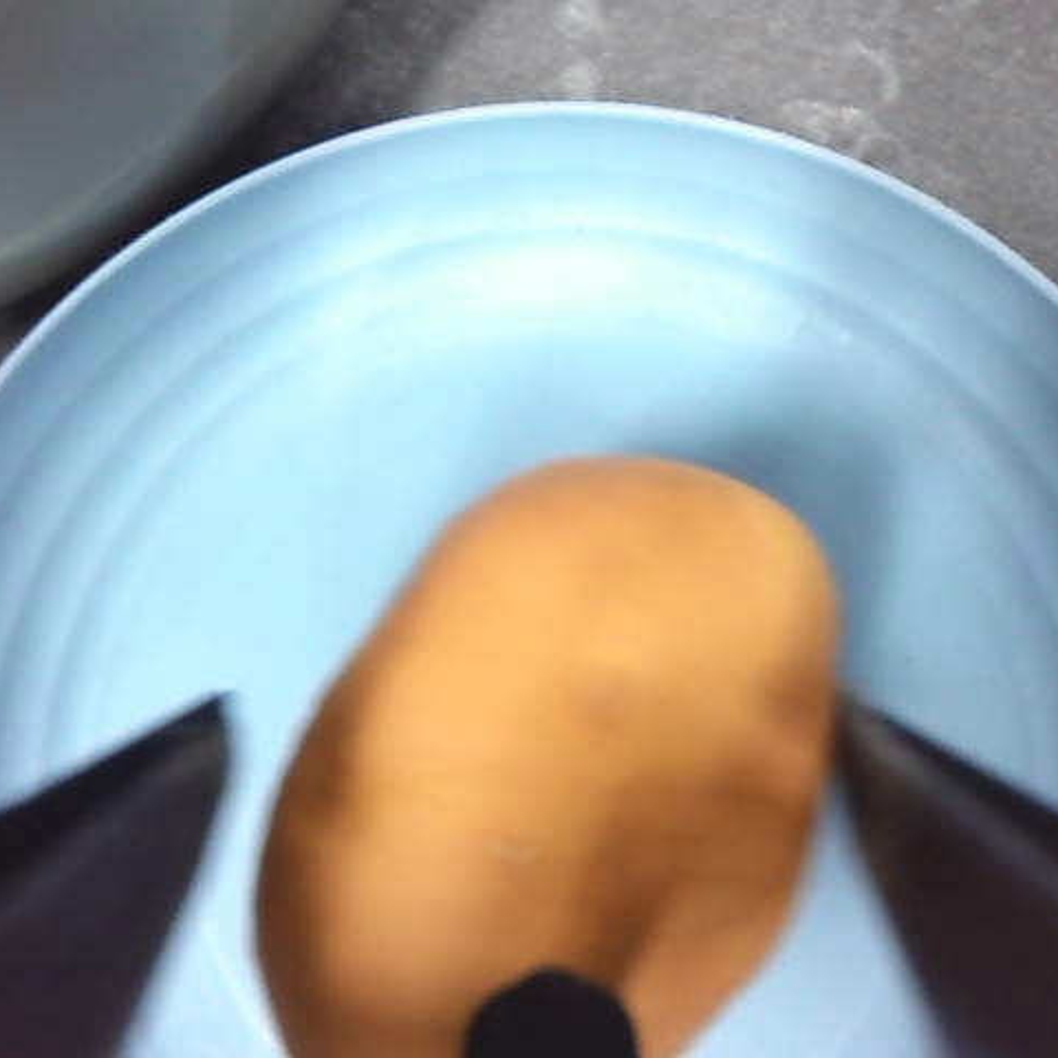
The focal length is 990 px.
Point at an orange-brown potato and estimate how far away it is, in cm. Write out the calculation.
Location: (563, 728)
Endpoints: (294, 758), (832, 758)
Size in pixels = 832 - 294 = 538 px
Real size ≈ 6.1 cm
Depth = focal length · real size / size in pixels = 990 · 6.1 / 538 = 11.2 cm
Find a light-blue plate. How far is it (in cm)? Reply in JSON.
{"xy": [472, 285], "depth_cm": 16.7}
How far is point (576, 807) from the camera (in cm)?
10.0
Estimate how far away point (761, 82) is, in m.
0.179
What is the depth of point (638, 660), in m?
0.104
